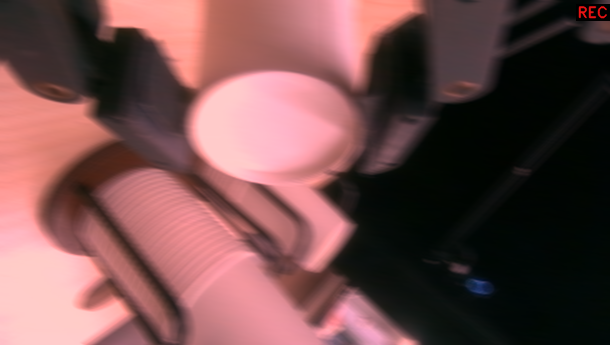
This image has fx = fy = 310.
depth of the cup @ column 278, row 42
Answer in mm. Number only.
77
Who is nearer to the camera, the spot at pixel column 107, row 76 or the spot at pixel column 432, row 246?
spot at pixel column 107, row 76
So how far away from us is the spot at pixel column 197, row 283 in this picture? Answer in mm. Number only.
180
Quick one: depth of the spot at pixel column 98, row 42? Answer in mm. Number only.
68
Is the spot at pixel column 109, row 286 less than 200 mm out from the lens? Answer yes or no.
No.
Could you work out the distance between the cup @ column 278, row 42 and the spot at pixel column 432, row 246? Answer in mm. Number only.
1553
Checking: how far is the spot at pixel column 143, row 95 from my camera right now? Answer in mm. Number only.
73
